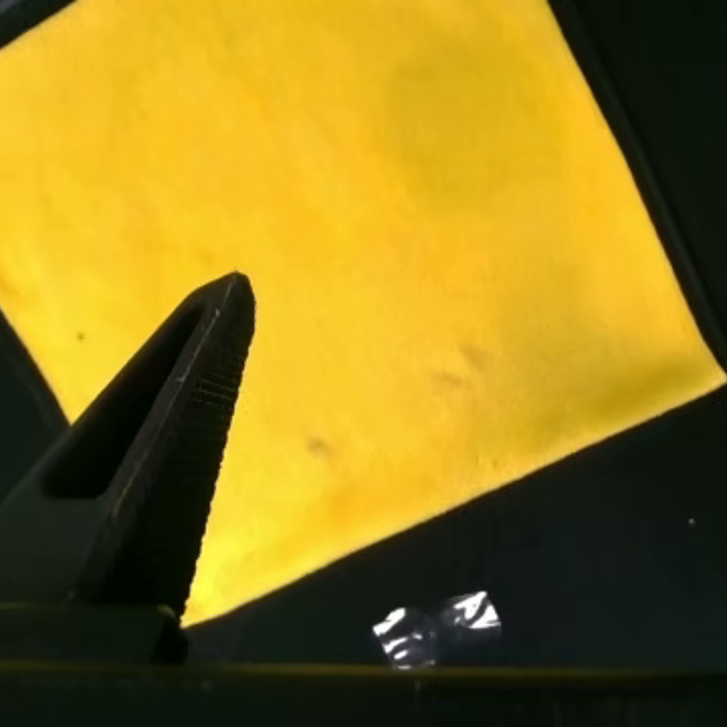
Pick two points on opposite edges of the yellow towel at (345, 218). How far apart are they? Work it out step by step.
Real size ≈ 27.6 cm
Endpoints: (37, 363), (593, 103)
Size in the image = √((593 − 37)² + (363 − 103)²) = 614 px
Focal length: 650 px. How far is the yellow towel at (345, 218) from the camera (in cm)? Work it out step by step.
Depth = focal length × real size / size in the image = 650 × 27.6 / 614 = 29.2 cm
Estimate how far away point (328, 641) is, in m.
0.310
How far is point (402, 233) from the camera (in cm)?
28.5
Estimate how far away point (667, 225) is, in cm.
27.7
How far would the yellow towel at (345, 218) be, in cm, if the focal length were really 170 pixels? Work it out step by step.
Depth = focal length × real size / size in the image = 170 × 27.6 / 614 = 7.6 cm
